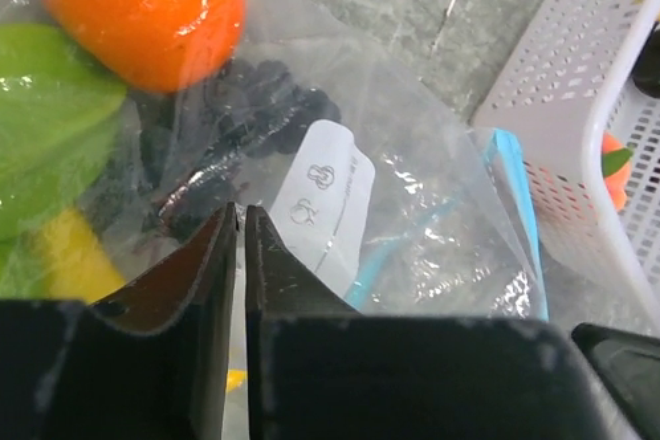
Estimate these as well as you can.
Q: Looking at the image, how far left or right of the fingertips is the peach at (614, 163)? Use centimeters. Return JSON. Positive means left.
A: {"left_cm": -25.8}
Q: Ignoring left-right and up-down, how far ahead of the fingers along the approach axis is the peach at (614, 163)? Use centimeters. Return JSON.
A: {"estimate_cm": 15.2}
